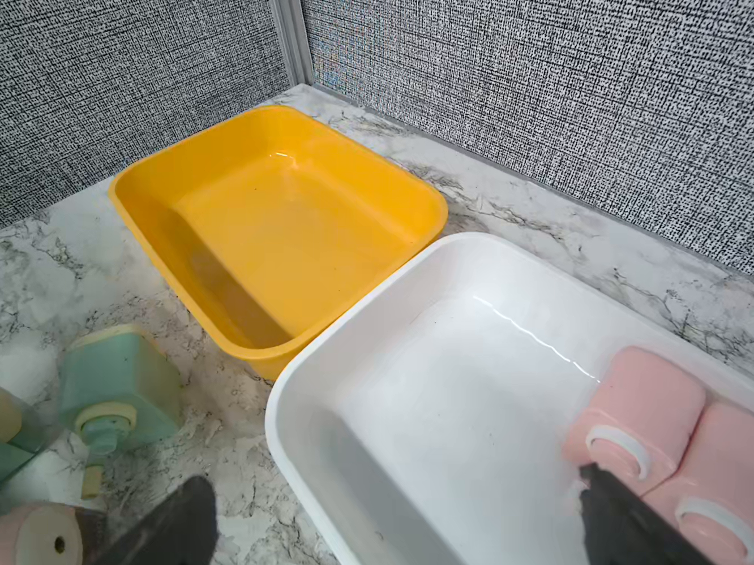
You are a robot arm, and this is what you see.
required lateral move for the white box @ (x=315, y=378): left
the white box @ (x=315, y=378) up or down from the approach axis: down
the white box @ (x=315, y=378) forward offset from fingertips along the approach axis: 173 millimeters
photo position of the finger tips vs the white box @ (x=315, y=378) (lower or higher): lower
